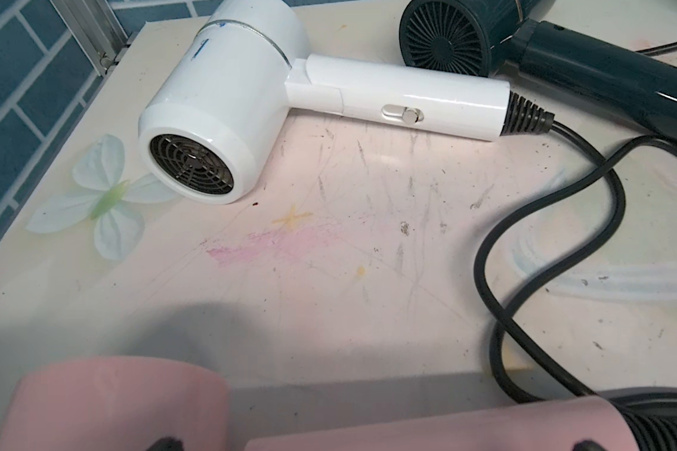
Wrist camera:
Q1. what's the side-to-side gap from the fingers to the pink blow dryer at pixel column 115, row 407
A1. Something like 77mm left.

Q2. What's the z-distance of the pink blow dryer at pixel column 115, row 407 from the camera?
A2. 117mm, roughly.

